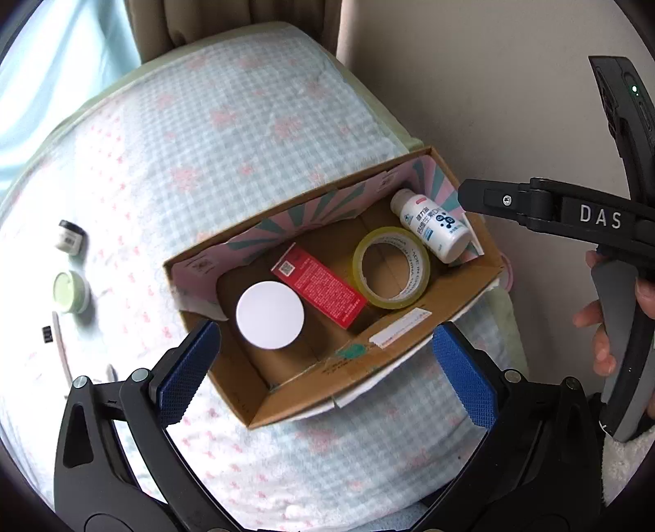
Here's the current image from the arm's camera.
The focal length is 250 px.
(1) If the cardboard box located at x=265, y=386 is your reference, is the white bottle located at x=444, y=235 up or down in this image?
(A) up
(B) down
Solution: A
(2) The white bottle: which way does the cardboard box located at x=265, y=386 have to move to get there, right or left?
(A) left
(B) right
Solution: B
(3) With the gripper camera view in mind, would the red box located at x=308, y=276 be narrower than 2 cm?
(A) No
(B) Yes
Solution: A
